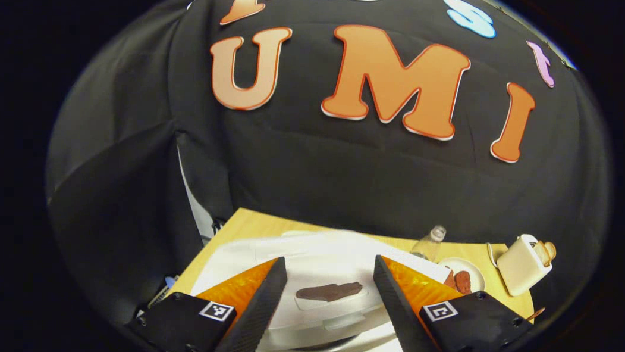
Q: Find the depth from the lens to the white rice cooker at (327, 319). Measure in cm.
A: 11.0 cm
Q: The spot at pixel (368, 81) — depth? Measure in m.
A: 0.399 m
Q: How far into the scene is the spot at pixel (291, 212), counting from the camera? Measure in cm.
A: 71.0 cm
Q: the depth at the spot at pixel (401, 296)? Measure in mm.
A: 79 mm
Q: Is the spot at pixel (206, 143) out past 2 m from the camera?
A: no
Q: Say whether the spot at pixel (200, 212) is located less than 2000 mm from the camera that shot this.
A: yes
